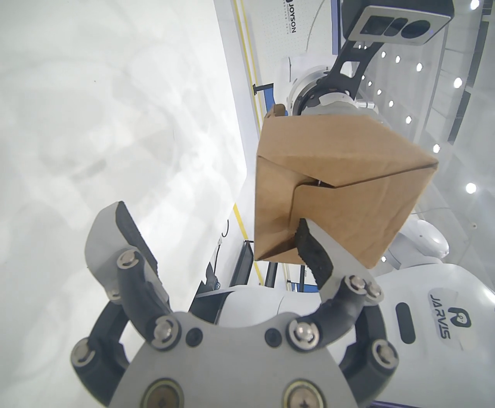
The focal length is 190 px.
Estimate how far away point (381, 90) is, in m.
4.94
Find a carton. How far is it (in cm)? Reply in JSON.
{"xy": [332, 192], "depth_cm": 9.6}
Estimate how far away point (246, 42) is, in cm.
227.8
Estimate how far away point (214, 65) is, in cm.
45.3
